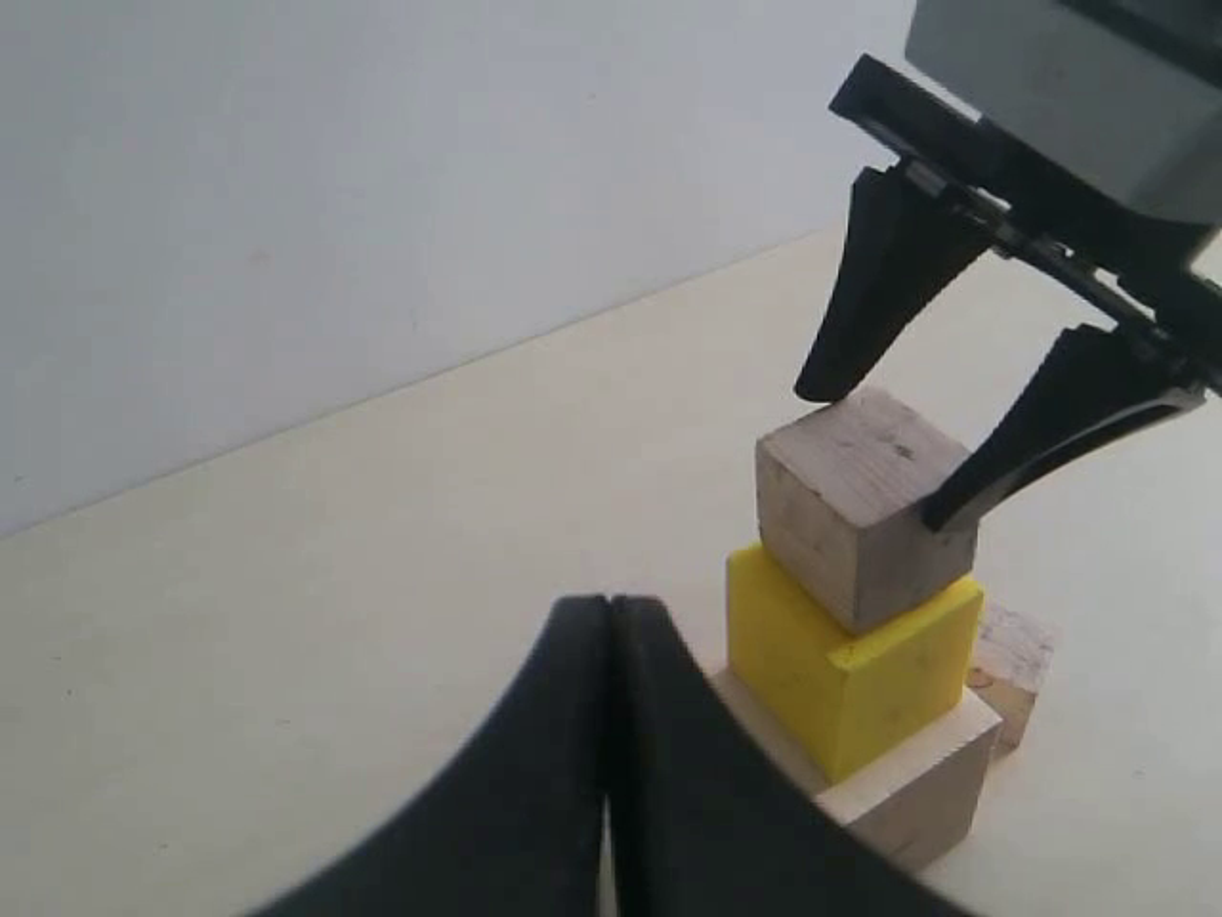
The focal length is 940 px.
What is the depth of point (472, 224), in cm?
65.2
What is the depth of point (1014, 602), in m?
0.484
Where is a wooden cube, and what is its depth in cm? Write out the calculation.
Position in the image: (846, 476)
Edges: (820, 412), (920, 603)
Size in pixels = √((920 − 820)² + (603 − 412)²) = 216 px
Actual size ≈ 6.8 cm
Depth = focal length × actual size / size in pixels = 940 × 6.8 / 216 = 29.6 cm
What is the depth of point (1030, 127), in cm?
18.9
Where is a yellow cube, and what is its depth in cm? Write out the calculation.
Position in the image: (850, 696)
Edges: (727, 653), (961, 689)
Size in pixels = √((961 − 727)² + (689 − 653)²) = 237 px
Actual size ≈ 8.3 cm
Depth = focal length × actual size / size in pixels = 940 × 8.3 / 237 = 32.9 cm
